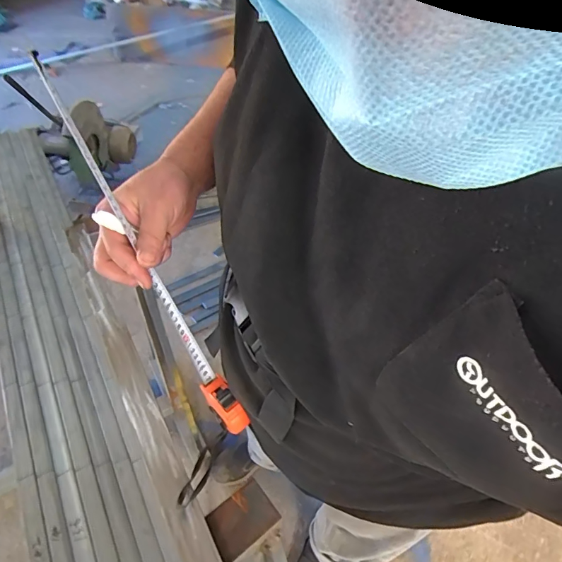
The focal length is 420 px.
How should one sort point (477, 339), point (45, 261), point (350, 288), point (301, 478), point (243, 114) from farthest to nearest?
point (45, 261) → point (301, 478) → point (243, 114) → point (350, 288) → point (477, 339)

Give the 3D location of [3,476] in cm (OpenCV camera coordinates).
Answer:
(-80.7, 56.7, 124.3)

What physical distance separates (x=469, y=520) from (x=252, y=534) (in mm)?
239

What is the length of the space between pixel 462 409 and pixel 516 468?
3.5 cm

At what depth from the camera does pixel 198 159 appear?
0.463 meters

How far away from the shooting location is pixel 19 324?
654mm

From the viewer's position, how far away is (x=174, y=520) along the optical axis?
0.463 meters

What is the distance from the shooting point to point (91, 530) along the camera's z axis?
0.464 m

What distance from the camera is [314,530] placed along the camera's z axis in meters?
1.078

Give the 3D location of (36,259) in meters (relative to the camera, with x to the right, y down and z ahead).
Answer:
(-0.428, -0.037, 0.747)

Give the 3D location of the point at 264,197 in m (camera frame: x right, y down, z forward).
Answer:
(-0.012, -0.059, 0.299)

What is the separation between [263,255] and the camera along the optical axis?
311 millimetres

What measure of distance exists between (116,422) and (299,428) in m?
0.291

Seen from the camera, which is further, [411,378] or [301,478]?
[301,478]

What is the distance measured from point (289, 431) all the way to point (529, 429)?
223 millimetres

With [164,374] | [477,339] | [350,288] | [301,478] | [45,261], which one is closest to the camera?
[477,339]

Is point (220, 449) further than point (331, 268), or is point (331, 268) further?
point (220, 449)

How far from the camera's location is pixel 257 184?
0.982 feet

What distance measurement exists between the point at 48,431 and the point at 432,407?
19.40 inches

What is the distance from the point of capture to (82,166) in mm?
1972

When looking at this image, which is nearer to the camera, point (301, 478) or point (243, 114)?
point (243, 114)

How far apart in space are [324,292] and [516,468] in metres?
0.144

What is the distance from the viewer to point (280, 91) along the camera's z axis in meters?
0.265
